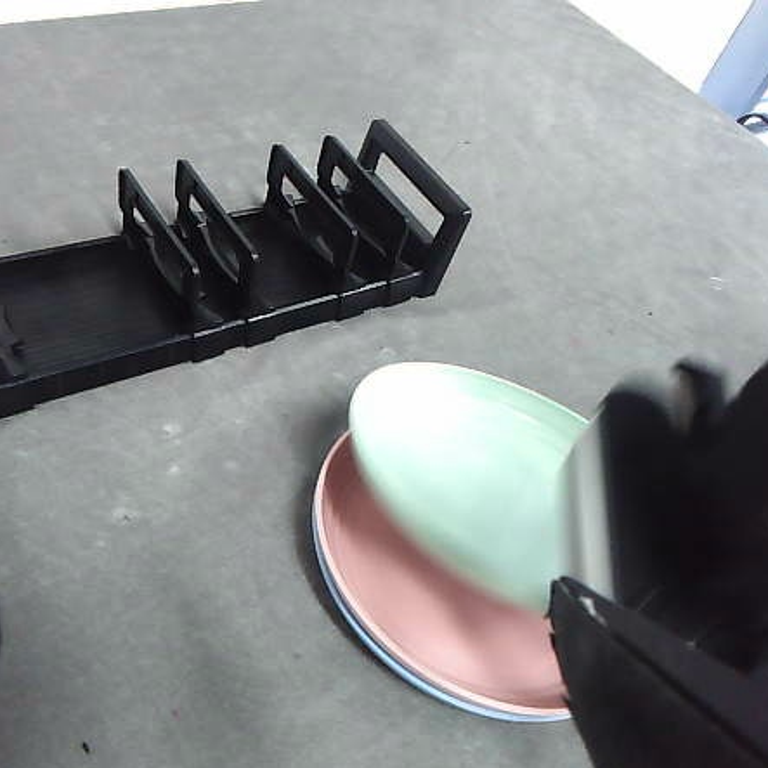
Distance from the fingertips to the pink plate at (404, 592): 33.0 cm.
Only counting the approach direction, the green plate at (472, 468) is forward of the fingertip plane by 30.2 cm.
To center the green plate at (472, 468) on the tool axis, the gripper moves 11.0 cm to the right and 11.3 cm down.
